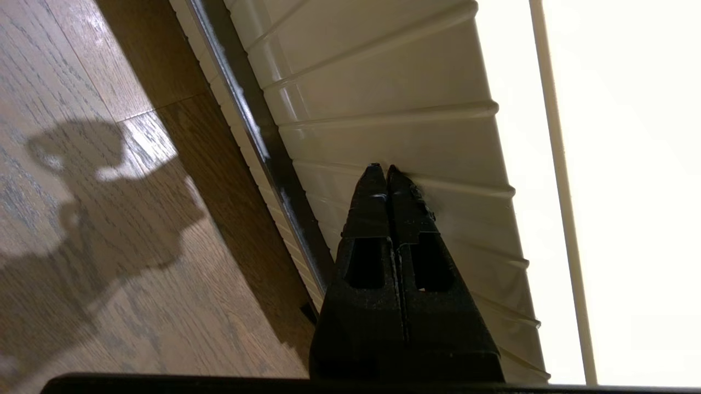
- What's the camera's distance to the point at (73, 87)?
- 36.7 centimetres
- What's the camera's distance to the point at (180, 116)?
- 41.9 centimetres
- If you measured straight from the point at (96, 337) to the point at (73, 87) with a ruler, what would you get?
- 28.6 centimetres
- The point at (189, 150) — depth?
- 42.9 centimetres
- From where this photo was taken, how far away is the point at (22, 103)?
- 35.0 centimetres
